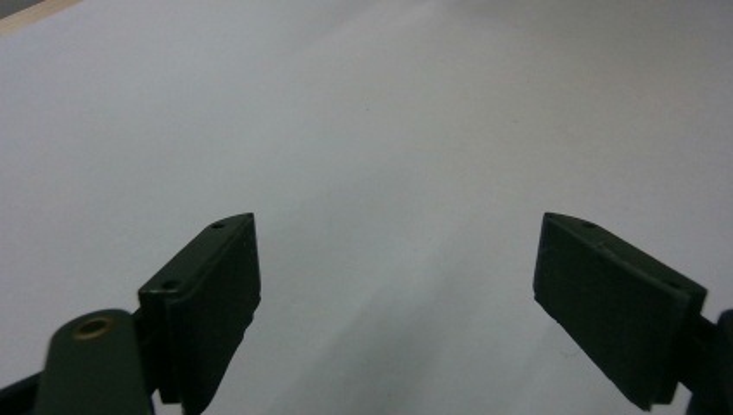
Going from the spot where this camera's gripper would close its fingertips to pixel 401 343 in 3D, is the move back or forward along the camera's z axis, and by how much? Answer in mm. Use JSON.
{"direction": "forward", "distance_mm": 31}

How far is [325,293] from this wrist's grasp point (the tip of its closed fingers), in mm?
59

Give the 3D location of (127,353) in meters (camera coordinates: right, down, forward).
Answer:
(-0.036, 0.022, 0.056)

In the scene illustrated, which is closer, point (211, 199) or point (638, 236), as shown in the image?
point (638, 236)

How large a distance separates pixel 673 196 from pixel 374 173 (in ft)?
0.461

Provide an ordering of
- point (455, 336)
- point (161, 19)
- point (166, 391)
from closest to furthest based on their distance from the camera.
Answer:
point (166, 391) → point (455, 336) → point (161, 19)

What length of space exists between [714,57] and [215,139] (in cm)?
30.5

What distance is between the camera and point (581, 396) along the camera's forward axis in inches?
5.11

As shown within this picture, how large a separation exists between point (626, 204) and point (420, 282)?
10.4 centimetres

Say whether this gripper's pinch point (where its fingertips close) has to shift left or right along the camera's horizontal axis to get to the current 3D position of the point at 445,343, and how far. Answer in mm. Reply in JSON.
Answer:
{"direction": "right", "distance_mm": 20}

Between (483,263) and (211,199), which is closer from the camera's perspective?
(483,263)

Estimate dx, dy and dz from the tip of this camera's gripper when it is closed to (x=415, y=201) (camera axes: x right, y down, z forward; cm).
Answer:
(1.4, -1.1, 6.8)

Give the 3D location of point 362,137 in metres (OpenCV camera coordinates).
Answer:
(-0.003, -0.039, 0.208)

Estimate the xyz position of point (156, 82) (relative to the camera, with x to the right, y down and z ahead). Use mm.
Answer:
(-141, -84, 249)

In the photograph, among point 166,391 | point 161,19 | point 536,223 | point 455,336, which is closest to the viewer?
point 166,391

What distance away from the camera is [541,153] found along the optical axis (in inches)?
7.59

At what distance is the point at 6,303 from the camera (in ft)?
0.533

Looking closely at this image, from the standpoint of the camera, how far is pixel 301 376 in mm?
140

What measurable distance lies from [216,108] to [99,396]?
0.209 meters

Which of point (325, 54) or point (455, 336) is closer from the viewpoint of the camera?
point (455, 336)

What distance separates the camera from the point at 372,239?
0.171 meters

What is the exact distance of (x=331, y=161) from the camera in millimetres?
200

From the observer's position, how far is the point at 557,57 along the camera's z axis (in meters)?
0.236

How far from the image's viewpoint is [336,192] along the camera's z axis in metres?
0.188

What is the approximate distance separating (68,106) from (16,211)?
0.083 m

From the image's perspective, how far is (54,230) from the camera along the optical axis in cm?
18.4

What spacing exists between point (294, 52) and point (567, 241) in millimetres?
229
